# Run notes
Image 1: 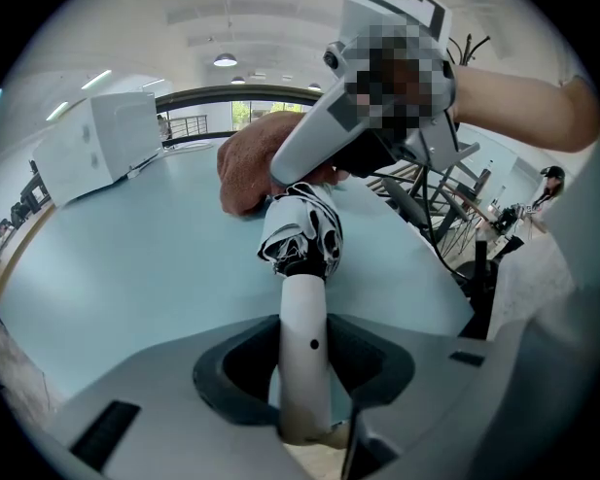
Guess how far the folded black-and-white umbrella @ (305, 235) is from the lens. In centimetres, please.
10.2 centimetres
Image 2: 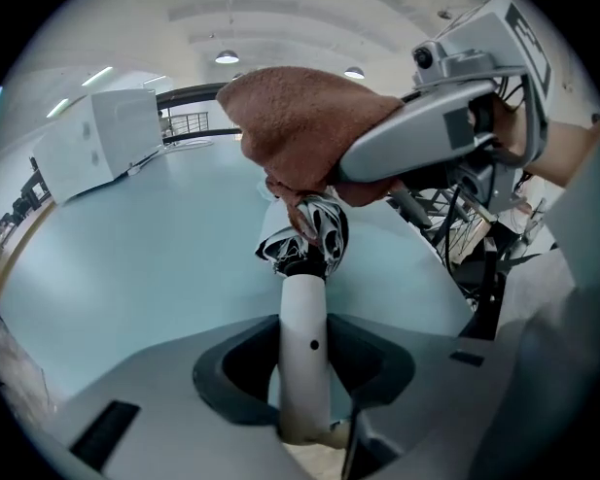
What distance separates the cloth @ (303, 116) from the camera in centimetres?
6.4 centimetres
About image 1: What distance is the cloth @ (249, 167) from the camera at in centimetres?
10.7 centimetres
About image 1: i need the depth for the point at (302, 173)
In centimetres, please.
9.9 centimetres
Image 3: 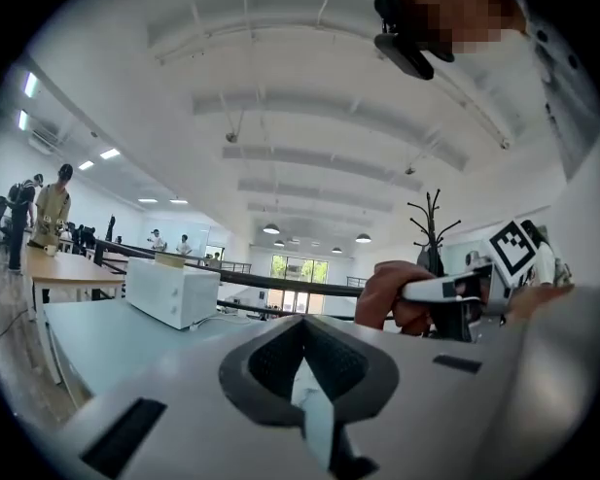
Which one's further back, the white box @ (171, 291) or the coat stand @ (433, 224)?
The coat stand
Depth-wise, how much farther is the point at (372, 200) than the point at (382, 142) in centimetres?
198.4 centimetres
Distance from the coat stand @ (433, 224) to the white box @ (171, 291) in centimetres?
155.8 centimetres
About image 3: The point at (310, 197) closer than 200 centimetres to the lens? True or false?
False
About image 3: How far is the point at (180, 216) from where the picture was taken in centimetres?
462.0 centimetres
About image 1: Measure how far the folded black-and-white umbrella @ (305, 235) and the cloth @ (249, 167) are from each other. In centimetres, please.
7.1 centimetres
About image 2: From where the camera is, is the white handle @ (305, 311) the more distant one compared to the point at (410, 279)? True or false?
False
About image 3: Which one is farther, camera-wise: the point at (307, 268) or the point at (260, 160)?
The point at (307, 268)
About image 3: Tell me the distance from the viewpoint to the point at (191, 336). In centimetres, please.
47.3 centimetres
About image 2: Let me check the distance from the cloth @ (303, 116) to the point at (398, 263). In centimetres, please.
19.0 centimetres
